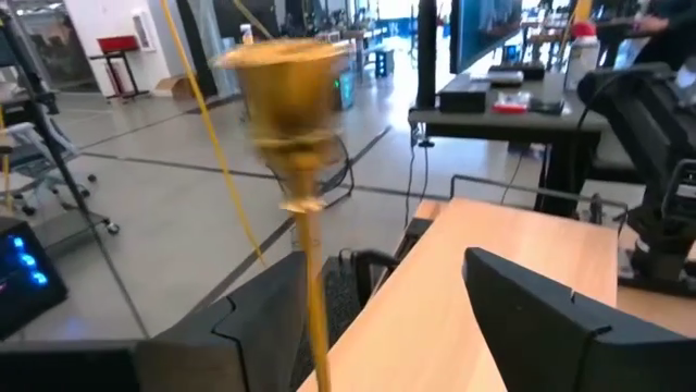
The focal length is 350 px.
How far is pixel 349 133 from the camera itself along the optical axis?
3.871m

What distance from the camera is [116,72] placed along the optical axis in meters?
5.169

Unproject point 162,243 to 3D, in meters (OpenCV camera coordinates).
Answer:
(-1.242, 0.287, 2.310)

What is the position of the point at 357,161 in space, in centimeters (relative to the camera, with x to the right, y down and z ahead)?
(5.7, -34.4, 319.7)

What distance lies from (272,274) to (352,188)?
104.89 inches

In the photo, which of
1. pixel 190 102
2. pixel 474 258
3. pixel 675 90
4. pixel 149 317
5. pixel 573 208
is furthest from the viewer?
pixel 190 102

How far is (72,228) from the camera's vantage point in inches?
94.04

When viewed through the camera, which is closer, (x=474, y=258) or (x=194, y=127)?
(x=474, y=258)

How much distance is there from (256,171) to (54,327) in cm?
185.3

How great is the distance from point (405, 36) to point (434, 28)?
4744 millimetres

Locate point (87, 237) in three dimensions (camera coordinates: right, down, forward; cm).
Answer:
(-184.9, 26.7, 244.7)

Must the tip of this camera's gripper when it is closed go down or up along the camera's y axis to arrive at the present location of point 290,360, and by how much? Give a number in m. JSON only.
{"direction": "down", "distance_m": 0.021}

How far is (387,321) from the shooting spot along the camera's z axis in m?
0.307

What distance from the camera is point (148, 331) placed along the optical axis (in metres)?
1.644

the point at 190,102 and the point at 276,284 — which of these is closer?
the point at 276,284

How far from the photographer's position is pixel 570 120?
74.4 centimetres

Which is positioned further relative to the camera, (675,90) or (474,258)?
(675,90)

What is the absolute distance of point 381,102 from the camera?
4.795m

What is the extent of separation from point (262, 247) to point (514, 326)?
220.5cm

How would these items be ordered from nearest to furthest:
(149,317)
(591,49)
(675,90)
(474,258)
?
(474,258)
(675,90)
(591,49)
(149,317)

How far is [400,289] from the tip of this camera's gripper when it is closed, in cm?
24.5

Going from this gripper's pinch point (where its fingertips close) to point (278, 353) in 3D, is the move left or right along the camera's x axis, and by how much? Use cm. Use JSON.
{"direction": "left", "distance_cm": 2.6}

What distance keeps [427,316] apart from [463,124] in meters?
0.631

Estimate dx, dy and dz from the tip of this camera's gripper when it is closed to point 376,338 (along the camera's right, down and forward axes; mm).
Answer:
(11, 96, 183)

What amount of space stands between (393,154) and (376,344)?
306.0 centimetres

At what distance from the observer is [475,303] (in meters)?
0.098

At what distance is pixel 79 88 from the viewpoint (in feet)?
17.590
